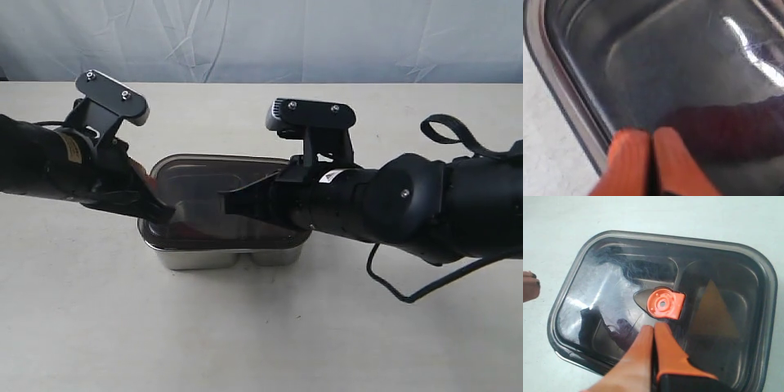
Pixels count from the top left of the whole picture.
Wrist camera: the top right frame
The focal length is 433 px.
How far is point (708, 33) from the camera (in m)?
0.252
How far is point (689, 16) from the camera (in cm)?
25.6
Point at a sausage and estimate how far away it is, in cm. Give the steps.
Position in the image: (753, 123)
Endpoints: (736, 105), (744, 162)
Size in the image = √((744 - 736)² + (162 - 105)²) = 58 px
Physical size ≈ 3.0 cm
Distance from the camera = focal length × physical size / size in the image = 433 × 3.0 / 58 = 22.4 cm
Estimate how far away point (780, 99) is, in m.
0.237
